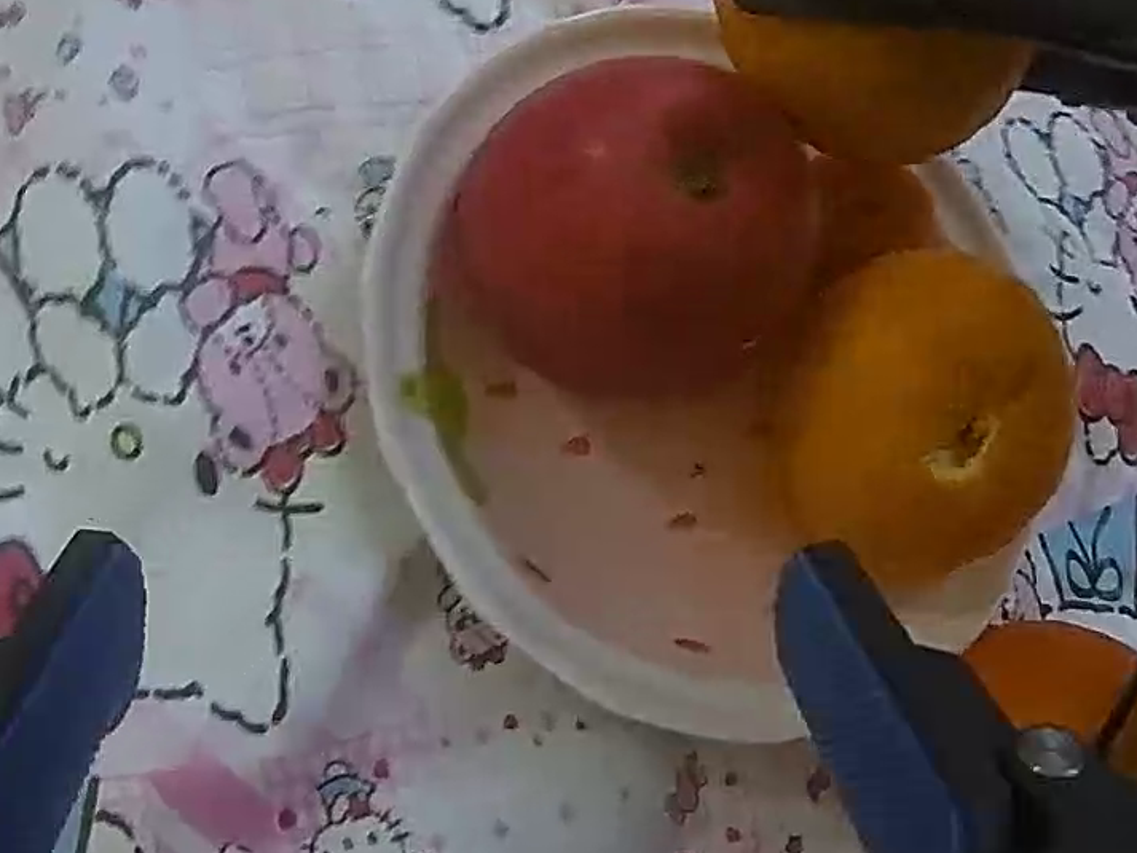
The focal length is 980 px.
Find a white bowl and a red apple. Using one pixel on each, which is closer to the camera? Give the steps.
White bowl: at (622, 538), depth ~ 23.9 cm
Red apple: at (630, 222), depth ~ 19.9 cm
Depths: 19.9 < 23.9
Closer to the camera: red apple
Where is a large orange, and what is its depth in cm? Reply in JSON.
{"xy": [924, 423], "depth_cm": 20.1}
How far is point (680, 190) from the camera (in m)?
0.201
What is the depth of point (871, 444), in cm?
20.6
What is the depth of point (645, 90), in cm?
20.7
